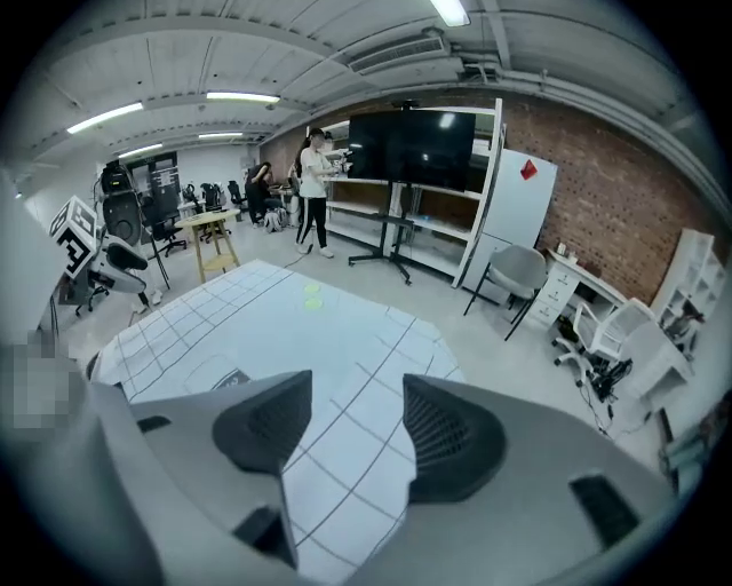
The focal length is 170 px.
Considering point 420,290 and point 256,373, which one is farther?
point 420,290

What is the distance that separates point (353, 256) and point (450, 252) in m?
1.368

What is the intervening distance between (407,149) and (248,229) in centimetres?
347.3

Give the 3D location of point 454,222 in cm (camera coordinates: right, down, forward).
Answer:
(131.6, -93.1, 201.0)

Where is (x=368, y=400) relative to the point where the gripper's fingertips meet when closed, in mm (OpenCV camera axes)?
(26, 101, 117)

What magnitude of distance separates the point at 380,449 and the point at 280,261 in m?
2.202

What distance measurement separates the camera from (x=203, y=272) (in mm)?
1229

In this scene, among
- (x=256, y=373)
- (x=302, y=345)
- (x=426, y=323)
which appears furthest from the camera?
(x=426, y=323)

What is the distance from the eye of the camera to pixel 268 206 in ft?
11.305

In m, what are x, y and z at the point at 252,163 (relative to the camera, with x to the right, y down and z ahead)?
(-3.662, -4.617, 4.734)

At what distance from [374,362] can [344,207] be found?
270.8 centimetres

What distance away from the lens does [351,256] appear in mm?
2093

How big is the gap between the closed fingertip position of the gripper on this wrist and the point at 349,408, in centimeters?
15.2

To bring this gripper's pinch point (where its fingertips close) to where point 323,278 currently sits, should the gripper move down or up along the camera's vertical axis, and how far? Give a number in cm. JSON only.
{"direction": "up", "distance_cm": 20.1}

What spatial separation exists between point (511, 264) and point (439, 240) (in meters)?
1.441

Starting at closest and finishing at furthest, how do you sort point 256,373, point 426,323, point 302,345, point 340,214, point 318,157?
point 256,373, point 302,345, point 426,323, point 318,157, point 340,214

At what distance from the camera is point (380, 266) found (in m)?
2.121

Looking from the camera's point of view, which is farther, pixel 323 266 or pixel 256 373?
pixel 323 266

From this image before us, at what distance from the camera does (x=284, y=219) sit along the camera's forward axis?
337.3 centimetres

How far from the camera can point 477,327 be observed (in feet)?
4.227

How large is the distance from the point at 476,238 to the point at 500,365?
4.003ft

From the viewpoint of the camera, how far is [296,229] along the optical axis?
3.307 m

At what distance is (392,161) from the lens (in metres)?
1.411

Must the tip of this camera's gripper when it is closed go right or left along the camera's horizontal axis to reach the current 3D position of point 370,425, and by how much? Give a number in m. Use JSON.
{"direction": "right", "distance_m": 0.026}

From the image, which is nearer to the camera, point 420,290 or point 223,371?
point 223,371

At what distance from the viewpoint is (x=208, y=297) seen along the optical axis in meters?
0.372

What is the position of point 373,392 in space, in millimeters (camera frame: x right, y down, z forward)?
(27, 147, 234)
